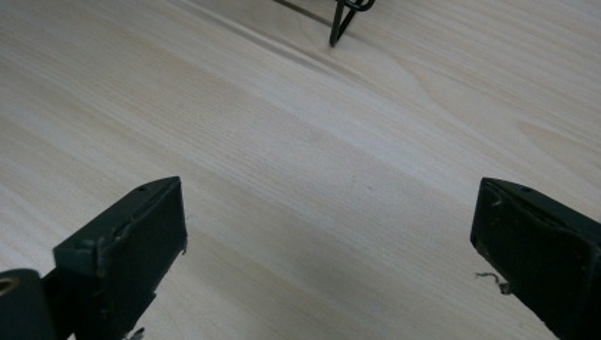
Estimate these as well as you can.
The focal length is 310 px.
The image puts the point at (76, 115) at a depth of 6.9 in.
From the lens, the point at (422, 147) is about 7.1 in away.
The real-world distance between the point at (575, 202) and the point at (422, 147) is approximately 3.6 in.
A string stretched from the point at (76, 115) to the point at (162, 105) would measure 1.9 in.
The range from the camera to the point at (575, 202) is 6.9 in.
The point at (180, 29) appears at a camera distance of 7.8 in.
